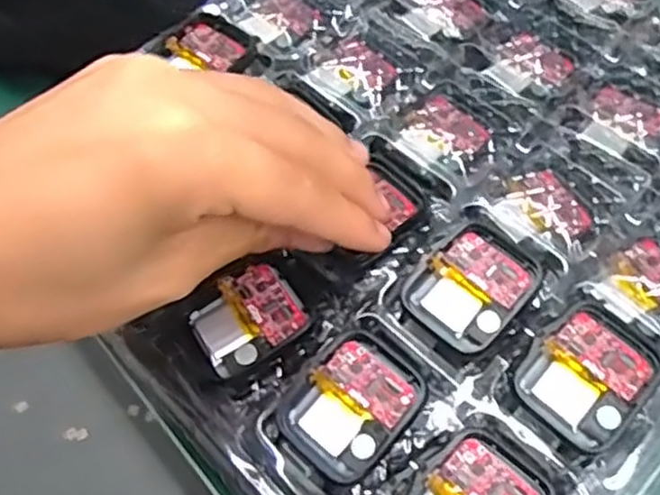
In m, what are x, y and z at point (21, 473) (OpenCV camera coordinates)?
(-0.427, 0.316, 1.039)

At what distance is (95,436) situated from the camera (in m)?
1.05

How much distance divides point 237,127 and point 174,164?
2.0 centimetres

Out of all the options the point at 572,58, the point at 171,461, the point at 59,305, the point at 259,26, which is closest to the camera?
the point at 59,305

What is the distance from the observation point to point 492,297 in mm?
239

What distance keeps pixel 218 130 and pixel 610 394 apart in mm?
144

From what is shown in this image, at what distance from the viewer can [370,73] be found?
29.8 centimetres

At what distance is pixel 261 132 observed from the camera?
19.9 centimetres

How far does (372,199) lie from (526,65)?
0.334 feet

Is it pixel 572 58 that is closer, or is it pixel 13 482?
pixel 572 58

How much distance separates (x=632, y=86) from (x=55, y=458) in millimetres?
985

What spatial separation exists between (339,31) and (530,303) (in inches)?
5.96

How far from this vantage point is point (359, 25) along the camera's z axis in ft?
1.01

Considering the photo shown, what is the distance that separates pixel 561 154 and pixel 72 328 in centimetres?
18.1

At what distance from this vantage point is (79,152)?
0.609ft

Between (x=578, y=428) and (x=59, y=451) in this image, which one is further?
(x=59, y=451)

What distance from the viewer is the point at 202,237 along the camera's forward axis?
217 millimetres

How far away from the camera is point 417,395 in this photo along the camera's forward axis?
0.734 ft

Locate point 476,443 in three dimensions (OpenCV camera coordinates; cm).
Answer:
(4.5, 6.0, 21.4)

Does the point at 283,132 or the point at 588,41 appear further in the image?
the point at 588,41

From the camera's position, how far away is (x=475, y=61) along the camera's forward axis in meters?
0.29

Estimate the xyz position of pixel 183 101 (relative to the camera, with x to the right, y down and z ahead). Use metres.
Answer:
(-0.037, -0.038, 0.187)

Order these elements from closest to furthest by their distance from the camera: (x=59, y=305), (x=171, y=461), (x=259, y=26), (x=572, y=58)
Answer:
(x=59, y=305) → (x=572, y=58) → (x=259, y=26) → (x=171, y=461)
